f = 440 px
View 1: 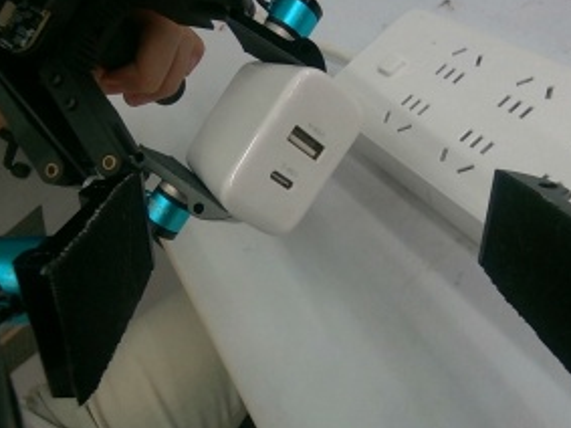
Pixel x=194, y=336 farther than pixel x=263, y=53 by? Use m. 0.278 m.
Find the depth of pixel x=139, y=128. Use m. 0.400 m.
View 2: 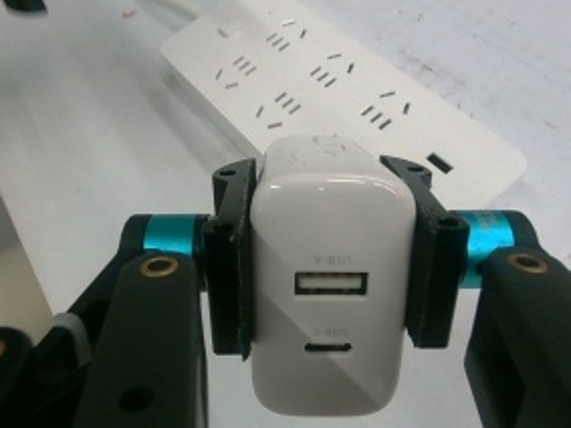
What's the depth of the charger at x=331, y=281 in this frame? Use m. 0.094 m.
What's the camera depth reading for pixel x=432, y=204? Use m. 0.095 m.
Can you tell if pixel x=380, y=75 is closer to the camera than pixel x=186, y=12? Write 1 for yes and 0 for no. 1
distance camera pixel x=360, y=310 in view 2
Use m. 0.095 m.
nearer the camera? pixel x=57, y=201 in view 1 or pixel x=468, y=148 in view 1 Pixel x=468, y=148 in view 1.
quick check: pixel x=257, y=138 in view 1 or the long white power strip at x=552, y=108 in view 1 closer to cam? Pixel x=257, y=138 in view 1.
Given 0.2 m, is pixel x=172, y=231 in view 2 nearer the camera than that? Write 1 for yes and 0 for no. 1
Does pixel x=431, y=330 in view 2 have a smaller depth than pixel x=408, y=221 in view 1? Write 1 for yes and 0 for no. 1
